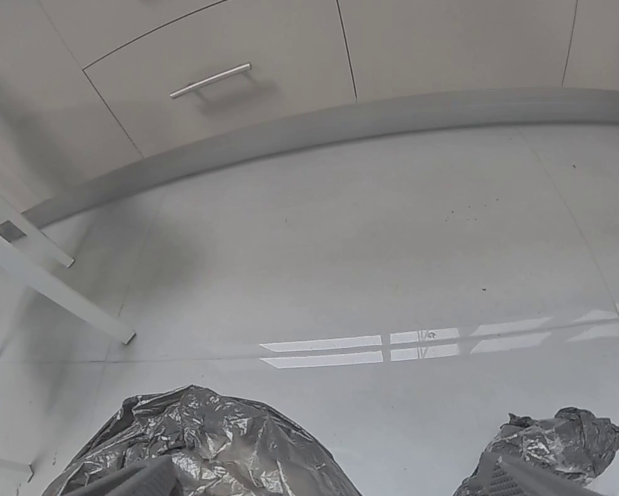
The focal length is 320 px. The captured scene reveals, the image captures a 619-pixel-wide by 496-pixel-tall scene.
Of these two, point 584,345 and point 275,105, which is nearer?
point 584,345

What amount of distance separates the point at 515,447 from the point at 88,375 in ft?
2.076

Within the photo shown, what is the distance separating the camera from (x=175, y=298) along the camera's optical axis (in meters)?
0.524

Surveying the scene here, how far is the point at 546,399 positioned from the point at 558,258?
0.205 m

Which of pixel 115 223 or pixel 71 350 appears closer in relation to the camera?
pixel 71 350

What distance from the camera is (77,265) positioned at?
26.94 inches

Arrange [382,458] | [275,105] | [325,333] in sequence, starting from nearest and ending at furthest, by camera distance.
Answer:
1. [382,458]
2. [325,333]
3. [275,105]

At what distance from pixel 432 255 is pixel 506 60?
1.182 feet

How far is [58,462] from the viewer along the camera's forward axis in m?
0.375

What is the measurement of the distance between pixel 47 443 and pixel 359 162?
77.8cm

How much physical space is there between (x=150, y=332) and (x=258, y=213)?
28.4 cm

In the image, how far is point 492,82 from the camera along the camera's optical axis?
1.594 ft

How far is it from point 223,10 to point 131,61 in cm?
18.7

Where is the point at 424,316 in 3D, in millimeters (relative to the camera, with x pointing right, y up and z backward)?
(147, -84, -388)

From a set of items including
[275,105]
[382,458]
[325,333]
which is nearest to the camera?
[382,458]

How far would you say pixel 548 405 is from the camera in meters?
0.276

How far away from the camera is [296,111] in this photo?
57.6cm

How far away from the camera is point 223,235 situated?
589 millimetres

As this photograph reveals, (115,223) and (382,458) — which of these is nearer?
(382,458)

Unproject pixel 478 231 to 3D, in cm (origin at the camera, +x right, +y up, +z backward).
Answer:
(25.2, 3.0, -44.7)

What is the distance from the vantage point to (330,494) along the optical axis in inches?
4.33

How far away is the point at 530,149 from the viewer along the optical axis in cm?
53.4

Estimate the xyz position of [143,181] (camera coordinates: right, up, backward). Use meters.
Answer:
(-0.423, 0.179, -0.777)
